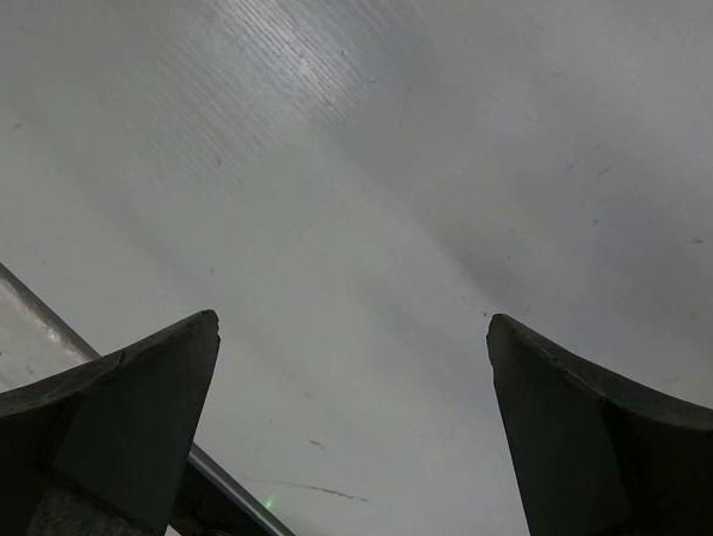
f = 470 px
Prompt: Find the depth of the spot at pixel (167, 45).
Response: 0.236 m.

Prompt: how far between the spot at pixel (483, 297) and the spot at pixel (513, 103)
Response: 0.095 m.

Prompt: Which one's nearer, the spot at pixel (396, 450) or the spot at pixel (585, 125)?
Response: The spot at pixel (585, 125).

